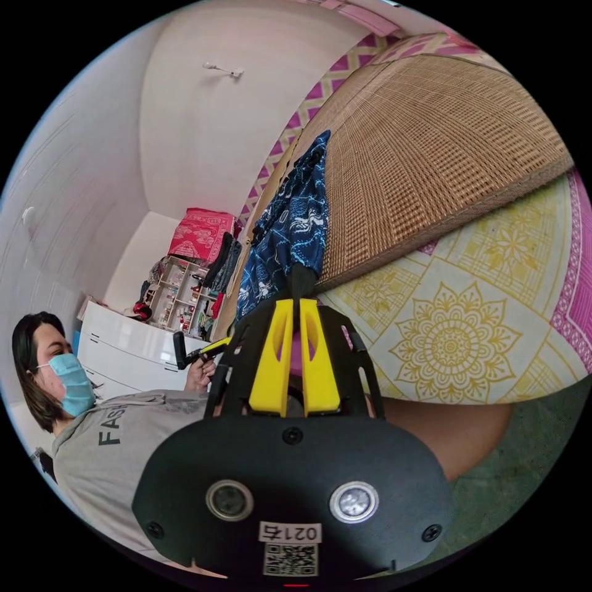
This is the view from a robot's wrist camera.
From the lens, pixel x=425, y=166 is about 14cm away.
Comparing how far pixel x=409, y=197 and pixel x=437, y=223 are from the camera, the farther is pixel x=409, y=197.
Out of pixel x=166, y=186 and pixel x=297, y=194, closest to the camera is pixel x=297, y=194.
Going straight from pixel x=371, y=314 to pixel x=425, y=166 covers 20cm.
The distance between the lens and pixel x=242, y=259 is 105cm.
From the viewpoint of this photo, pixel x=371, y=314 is 19cm away.
